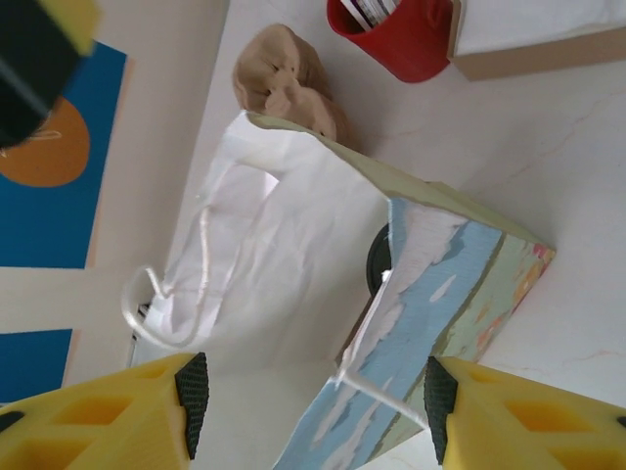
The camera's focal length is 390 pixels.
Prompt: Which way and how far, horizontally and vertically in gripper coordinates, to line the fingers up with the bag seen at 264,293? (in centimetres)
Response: 4.1 centimetres left, then 10.9 centimetres down

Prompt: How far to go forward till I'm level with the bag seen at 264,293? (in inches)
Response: 7.4 inches

